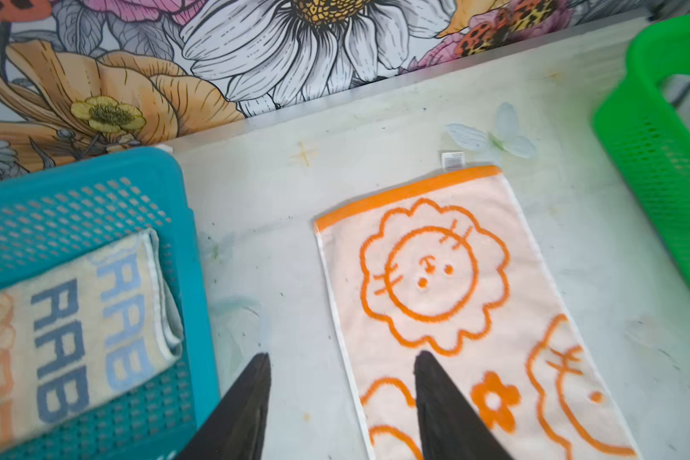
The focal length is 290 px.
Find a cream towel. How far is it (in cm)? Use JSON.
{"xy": [59, 341], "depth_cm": 27.1}
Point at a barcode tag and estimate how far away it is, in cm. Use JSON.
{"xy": [451, 157], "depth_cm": 36.6}
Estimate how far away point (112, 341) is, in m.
0.271
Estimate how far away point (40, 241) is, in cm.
27.8
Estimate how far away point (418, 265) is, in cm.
32.4
